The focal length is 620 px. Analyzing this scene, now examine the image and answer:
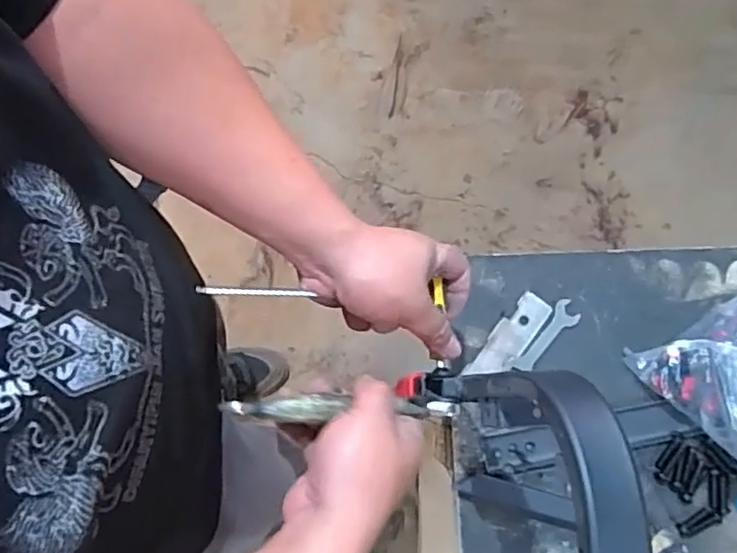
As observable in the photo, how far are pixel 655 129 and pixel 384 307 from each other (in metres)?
1.368

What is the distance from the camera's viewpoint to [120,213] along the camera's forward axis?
1.160ft

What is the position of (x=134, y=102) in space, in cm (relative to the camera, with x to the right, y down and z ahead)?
(-13.0, -9.6, 34.4)

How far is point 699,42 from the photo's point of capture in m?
1.581

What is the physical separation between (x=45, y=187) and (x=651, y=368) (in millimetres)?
534

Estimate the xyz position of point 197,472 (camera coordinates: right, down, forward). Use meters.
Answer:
(-0.130, 0.149, 0.473)

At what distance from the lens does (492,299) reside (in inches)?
24.39

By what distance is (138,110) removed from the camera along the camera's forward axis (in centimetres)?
34.6

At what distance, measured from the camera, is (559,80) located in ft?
4.941

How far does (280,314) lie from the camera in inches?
52.09

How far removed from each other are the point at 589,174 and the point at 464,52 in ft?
1.387

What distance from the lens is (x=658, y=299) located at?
625 millimetres

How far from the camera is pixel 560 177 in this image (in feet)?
4.783

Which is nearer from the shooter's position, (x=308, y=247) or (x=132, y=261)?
(x=132, y=261)

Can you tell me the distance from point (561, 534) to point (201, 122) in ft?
1.590

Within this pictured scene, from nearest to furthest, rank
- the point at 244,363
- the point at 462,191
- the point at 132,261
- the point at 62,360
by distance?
the point at 62,360 < the point at 132,261 < the point at 244,363 < the point at 462,191

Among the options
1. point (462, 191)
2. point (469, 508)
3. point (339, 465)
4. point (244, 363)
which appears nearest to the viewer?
point (339, 465)

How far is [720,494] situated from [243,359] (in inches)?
36.83

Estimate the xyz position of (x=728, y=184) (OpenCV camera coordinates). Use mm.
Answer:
(905, -231, 1566)

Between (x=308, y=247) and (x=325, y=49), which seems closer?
(x=308, y=247)

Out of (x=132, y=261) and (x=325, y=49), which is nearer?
(x=132, y=261)

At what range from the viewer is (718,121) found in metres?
1.587

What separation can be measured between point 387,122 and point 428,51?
0.210m
